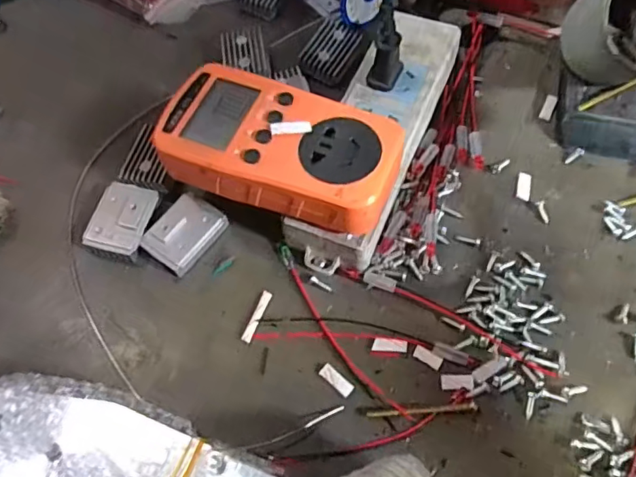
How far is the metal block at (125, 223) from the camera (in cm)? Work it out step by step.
Edges: (135, 185), (106, 251)
Physical size ≈ 4.4 cm
Size in pixels = √((135 - 106)² + (251 - 185)²) = 72 px
Focal length ≈ 530 px
Distance from the camera = focal length × physical size / size in pixels = 530 × 4.4 / 72 = 32.4 cm
